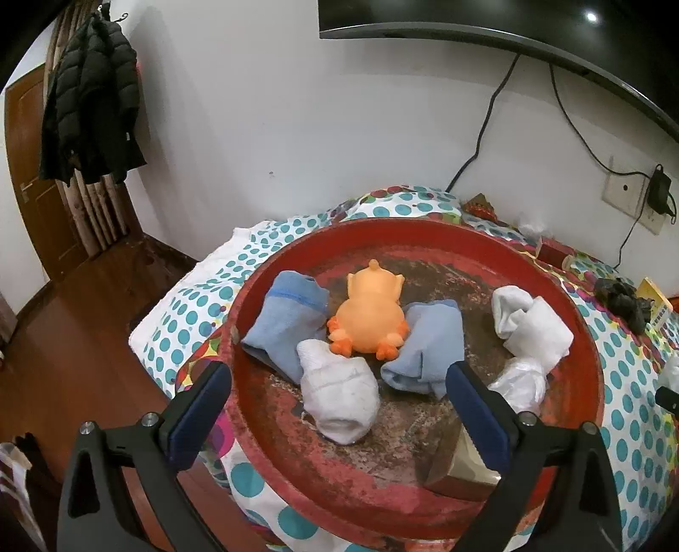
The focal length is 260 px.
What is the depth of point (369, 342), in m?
0.175
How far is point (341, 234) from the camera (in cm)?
29.5
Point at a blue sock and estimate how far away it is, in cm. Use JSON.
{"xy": [282, 322], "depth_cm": 17.7}
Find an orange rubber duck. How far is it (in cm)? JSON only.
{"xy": [368, 316], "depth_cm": 17.9}
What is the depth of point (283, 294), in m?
0.188
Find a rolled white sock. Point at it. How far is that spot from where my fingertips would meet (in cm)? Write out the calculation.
Where the fingertips would meet: pixel (337, 356), depth ≈ 13.1 cm
Rolled white sock: pixel (340, 397), depth ≈ 14.2 cm
Ahead = object depth - fingertip depth = 14.2 - 13.1 = 1.1 cm
Right of the fingertips ≈ 0.1 cm
Down from the fingertips ≈ 2.8 cm
Total distance = √(ahead² + right² + down²) = √(1.1² + 0.1² + 2.8²) = 3.0 cm
